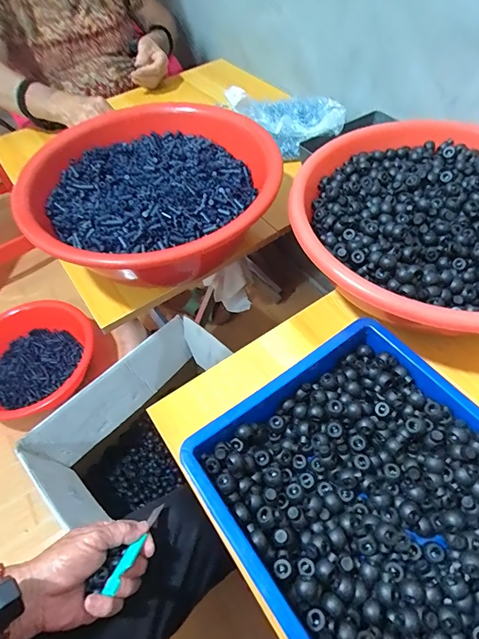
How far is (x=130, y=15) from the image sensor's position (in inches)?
38.33

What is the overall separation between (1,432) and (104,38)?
3.252 ft

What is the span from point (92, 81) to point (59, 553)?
1.016m

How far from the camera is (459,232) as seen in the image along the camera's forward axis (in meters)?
0.461

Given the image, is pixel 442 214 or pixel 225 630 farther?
pixel 225 630

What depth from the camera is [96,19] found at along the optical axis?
0.876m

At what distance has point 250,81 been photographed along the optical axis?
1.026 meters

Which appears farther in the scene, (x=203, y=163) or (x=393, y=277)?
(x=203, y=163)

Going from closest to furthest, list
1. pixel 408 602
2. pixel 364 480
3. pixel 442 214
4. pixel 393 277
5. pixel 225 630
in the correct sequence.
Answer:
pixel 408 602 < pixel 364 480 < pixel 393 277 < pixel 442 214 < pixel 225 630

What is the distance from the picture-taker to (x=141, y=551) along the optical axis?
1.342 feet

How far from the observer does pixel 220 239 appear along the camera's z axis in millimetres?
423

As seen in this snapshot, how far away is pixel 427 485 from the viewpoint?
0.343 m

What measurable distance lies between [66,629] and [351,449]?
1.072ft

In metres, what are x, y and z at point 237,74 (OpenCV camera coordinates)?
(-0.006, -0.652, 1.015)

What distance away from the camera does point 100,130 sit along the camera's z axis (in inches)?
23.33

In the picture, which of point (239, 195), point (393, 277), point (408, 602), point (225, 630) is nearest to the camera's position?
point (408, 602)

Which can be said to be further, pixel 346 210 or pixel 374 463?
pixel 346 210

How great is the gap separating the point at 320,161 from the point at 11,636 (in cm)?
62.0

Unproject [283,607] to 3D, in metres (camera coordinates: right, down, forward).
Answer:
(0.033, 0.220, 0.293)

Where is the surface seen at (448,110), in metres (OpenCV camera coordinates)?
(0.320, -0.320, 0.585)

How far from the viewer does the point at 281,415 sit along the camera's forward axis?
0.397 meters

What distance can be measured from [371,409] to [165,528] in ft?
0.948

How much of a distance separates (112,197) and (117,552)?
433 millimetres
